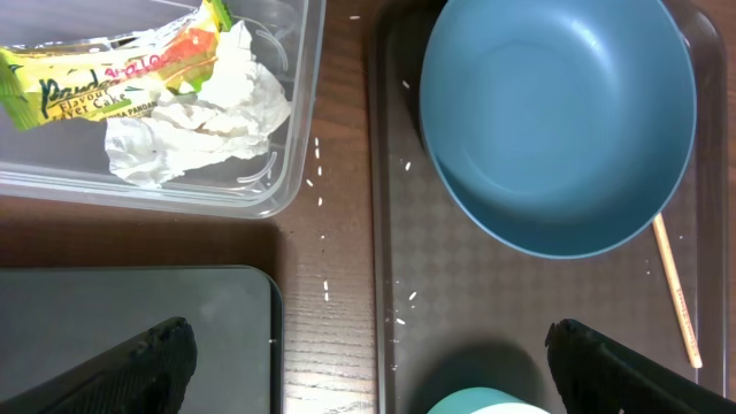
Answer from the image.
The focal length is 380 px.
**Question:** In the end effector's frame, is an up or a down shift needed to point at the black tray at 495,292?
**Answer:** Down.

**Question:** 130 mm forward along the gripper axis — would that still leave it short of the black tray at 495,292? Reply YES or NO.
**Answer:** YES.

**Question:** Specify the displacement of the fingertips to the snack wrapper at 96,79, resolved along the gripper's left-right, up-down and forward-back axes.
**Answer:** 151 mm to the left; 46 mm up; 143 mm forward.

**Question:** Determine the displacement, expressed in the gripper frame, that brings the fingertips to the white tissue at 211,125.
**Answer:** 88 mm to the left; 22 mm up; 135 mm forward.

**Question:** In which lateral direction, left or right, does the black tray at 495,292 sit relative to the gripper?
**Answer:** Right.

